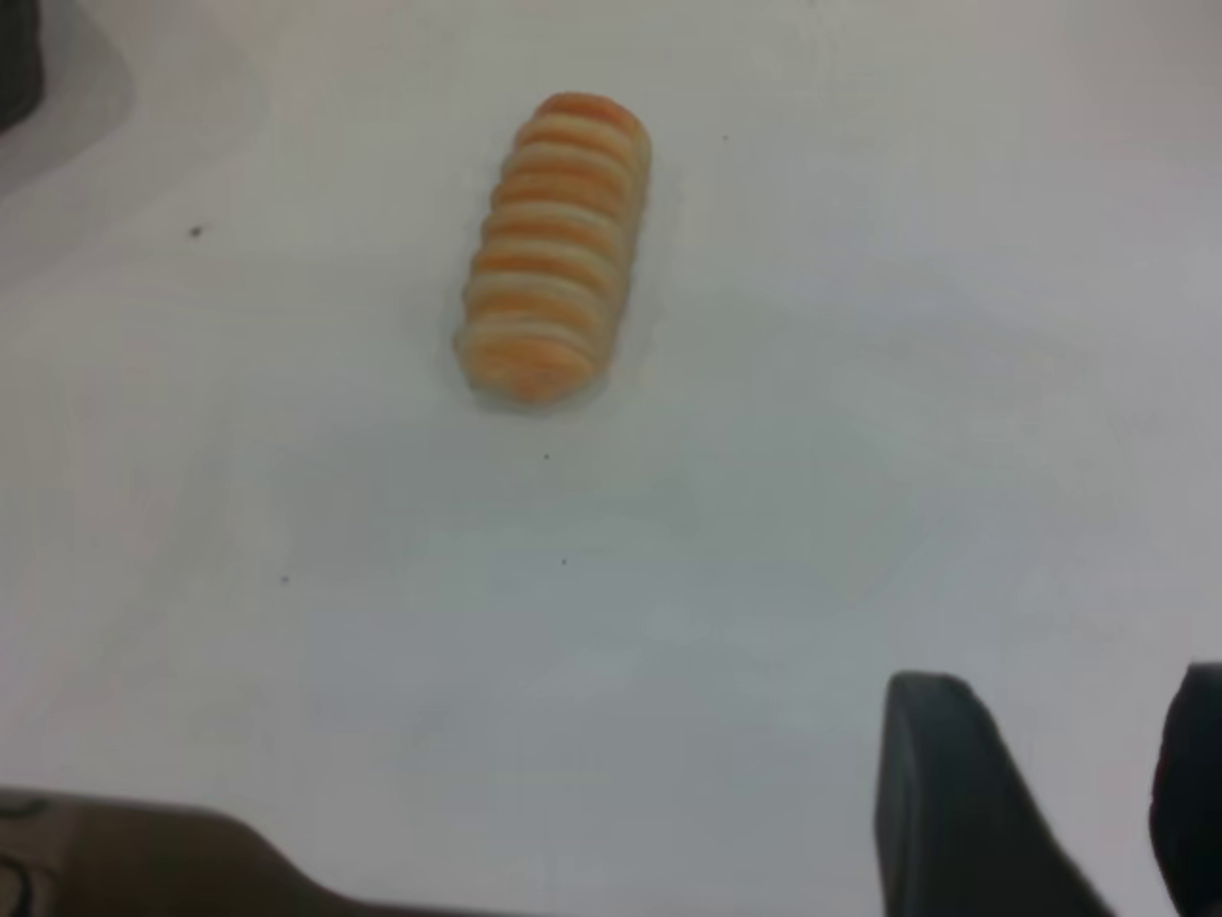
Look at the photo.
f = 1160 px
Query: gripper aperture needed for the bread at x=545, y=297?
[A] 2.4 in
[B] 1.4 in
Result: A
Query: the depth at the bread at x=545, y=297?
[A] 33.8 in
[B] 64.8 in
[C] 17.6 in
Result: C
